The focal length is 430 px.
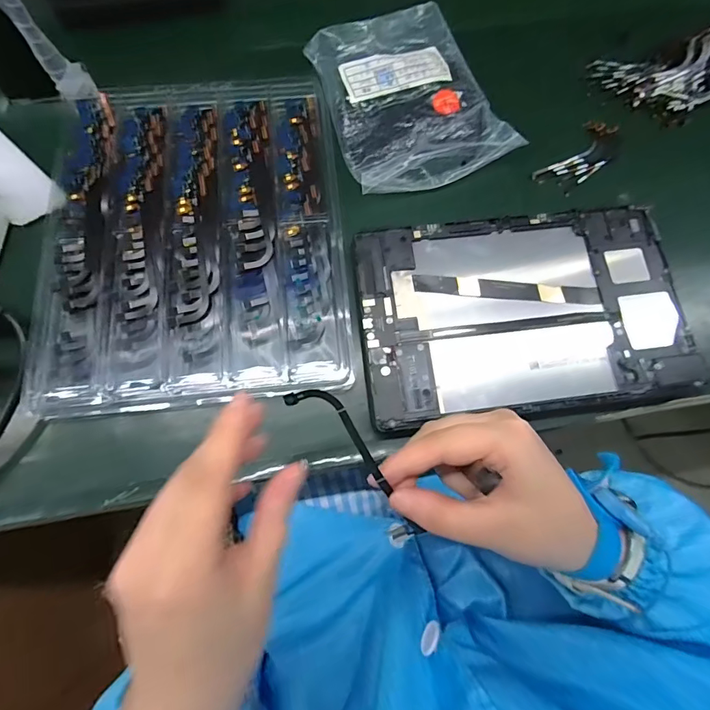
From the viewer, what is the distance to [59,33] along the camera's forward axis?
415mm

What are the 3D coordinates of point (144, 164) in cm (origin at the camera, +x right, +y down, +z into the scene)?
(-17.1, -15.5, 34.6)

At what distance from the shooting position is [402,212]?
1.172 feet

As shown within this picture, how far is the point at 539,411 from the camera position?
29.8 cm

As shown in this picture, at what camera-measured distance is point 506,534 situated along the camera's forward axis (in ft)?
0.684

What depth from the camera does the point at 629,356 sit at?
30.4 centimetres

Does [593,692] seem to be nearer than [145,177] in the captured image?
Yes

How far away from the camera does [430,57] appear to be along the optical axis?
1.193ft

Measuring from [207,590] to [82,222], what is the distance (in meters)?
0.290

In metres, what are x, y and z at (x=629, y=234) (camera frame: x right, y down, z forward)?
(0.217, -0.095, 0.324)

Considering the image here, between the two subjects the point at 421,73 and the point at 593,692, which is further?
the point at 421,73

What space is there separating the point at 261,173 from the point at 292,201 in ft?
0.117

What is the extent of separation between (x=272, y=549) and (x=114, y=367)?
0.648 feet

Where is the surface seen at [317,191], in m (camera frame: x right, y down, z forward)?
(-0.030, -0.136, 0.347)

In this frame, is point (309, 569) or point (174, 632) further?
point (309, 569)

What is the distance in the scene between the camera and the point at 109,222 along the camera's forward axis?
33.1cm

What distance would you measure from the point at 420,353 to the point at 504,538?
0.131m

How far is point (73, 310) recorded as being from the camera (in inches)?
12.56

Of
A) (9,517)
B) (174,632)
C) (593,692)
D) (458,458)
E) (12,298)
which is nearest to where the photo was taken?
(174,632)

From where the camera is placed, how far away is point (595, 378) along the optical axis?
30.3cm

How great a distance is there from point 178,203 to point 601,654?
0.408m

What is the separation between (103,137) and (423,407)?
1.112ft

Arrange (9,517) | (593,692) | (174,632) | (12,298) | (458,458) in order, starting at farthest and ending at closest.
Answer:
1. (12,298)
2. (9,517)
3. (593,692)
4. (458,458)
5. (174,632)
